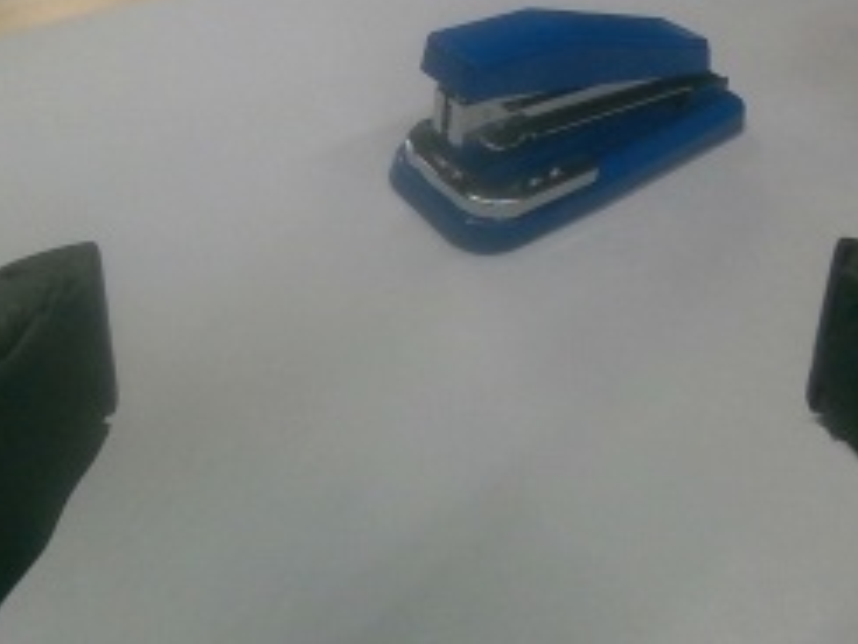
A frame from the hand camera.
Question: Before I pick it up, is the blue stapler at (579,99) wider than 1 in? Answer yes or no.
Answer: yes

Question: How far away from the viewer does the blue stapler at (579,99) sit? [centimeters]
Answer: Around 25.3 cm.

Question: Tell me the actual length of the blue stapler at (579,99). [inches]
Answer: I'd put the blue stapler at (579,99) at 4.6 in.

